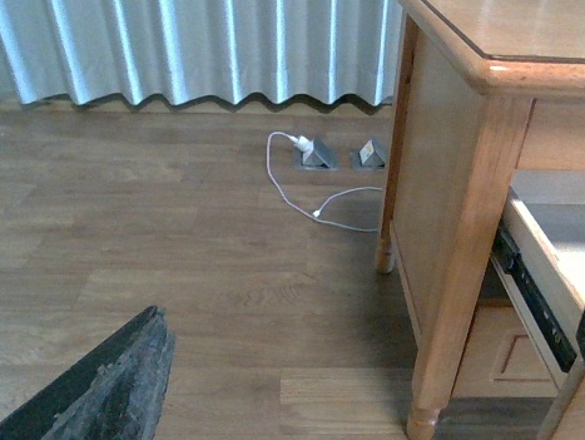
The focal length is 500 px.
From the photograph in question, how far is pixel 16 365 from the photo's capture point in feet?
2.58

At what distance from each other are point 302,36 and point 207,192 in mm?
659

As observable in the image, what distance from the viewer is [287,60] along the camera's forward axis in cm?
160.7

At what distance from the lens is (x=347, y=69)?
1.64 m

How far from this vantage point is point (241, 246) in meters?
1.04

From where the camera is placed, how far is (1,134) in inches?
60.92

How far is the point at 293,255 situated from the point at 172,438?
44.3 cm

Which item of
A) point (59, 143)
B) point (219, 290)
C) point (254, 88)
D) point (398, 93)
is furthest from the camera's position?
point (254, 88)

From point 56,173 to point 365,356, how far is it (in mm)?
961

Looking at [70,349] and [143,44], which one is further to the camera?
[143,44]

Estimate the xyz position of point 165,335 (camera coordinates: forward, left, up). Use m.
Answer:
(0.099, 0.025, -0.023)

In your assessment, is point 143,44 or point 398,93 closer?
point 398,93

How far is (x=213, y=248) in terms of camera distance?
1.04 meters

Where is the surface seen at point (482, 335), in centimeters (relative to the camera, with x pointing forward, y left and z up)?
(51.9, -20.3, -12.3)

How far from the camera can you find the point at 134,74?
1607 mm

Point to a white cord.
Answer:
(316, 213)

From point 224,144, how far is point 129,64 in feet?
1.37

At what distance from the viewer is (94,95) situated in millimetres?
1672
